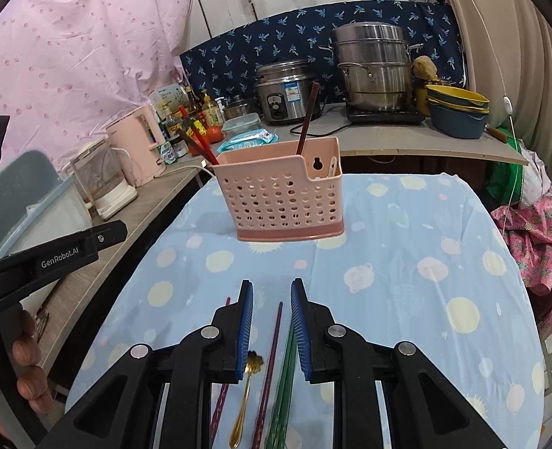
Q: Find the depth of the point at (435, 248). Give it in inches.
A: 11.6
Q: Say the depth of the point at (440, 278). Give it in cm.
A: 25.3
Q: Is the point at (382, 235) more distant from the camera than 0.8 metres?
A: No
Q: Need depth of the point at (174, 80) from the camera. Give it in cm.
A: 104.0
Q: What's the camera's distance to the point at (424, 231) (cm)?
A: 32.7
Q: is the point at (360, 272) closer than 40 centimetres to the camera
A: Yes
